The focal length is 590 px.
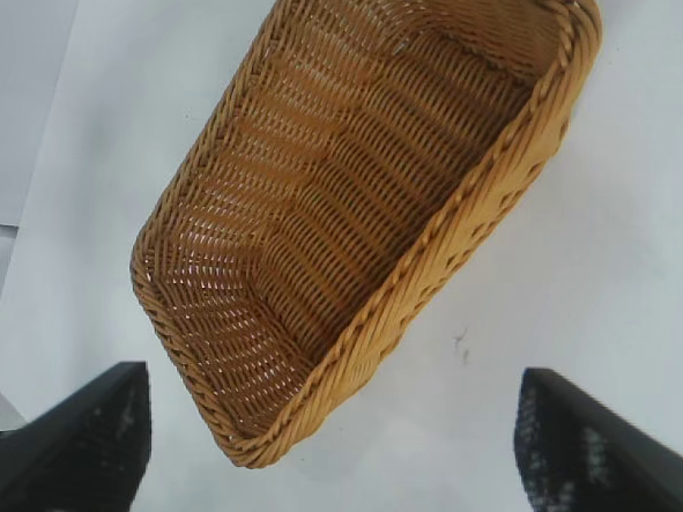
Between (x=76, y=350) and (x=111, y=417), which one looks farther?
(x=76, y=350)

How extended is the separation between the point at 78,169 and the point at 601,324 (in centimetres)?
51.1

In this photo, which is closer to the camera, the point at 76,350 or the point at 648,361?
the point at 648,361

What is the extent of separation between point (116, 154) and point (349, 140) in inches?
10.87

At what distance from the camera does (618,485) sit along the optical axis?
0.086 metres

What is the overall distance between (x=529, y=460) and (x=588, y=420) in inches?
0.93

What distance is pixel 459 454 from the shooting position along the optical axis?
0.314m

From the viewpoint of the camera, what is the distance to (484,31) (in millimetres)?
312

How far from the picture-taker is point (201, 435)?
43.2 centimetres

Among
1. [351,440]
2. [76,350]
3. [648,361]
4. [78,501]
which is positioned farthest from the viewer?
[76,350]

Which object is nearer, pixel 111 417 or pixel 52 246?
pixel 111 417

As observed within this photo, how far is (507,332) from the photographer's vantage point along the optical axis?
30.9 cm

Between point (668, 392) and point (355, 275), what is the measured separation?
0.177m

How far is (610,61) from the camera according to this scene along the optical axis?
0.302 metres

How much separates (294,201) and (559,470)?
321 mm

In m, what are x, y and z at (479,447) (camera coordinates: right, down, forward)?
(0.071, 0.099, 0.309)

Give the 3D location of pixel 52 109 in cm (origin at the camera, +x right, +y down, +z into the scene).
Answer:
(-31.5, -16.0, 64.6)

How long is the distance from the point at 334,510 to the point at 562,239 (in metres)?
0.203

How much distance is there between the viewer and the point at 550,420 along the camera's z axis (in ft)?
0.351

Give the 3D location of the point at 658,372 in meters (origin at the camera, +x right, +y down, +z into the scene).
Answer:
(0.140, 0.052, 0.267)

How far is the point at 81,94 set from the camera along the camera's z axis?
2.019 feet

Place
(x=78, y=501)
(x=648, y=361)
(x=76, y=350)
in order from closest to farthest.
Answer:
(x=78, y=501) < (x=648, y=361) < (x=76, y=350)

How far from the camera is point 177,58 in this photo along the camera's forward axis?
1.718 feet
